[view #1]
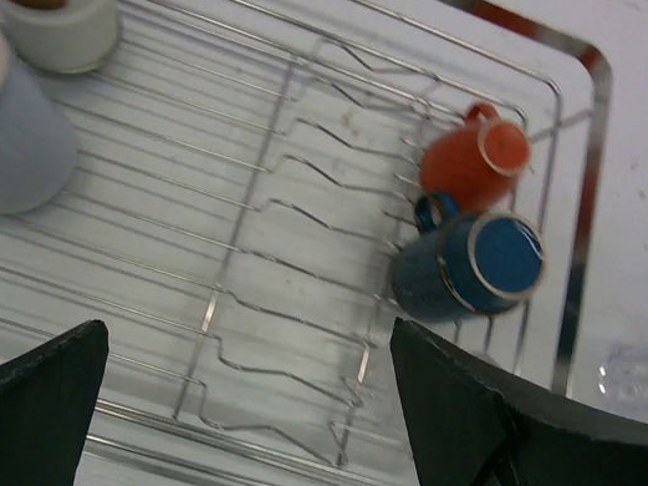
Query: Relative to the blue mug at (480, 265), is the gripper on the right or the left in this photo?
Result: Left.
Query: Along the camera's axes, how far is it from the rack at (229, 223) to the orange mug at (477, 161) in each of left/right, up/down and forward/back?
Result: Right: 16.1 centimetres, then up: 3.5 centimetres, then back: 4.6 centimetres.
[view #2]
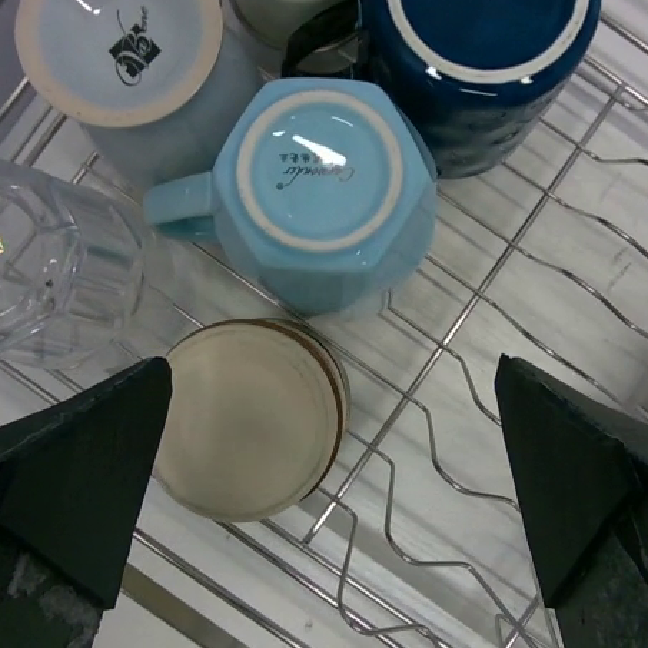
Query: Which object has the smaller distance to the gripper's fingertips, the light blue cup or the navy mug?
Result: The light blue cup.
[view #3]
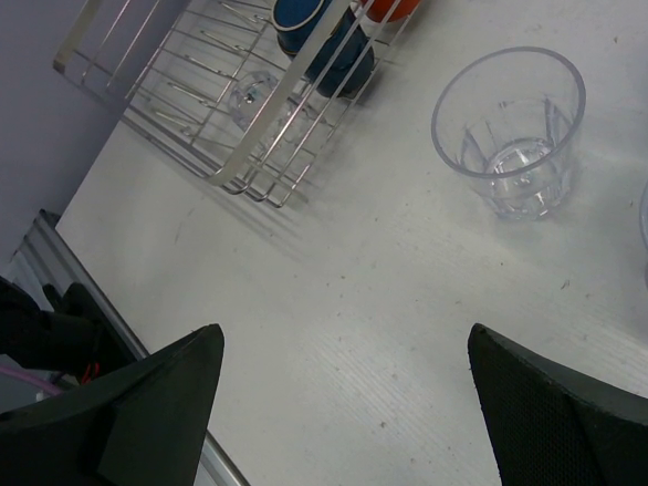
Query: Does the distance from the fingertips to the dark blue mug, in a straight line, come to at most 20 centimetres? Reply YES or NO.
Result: NO.
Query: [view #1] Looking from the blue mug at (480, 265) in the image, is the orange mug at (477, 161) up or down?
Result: Up.
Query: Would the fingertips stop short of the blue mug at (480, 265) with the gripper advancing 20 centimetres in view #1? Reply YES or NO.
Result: NO.
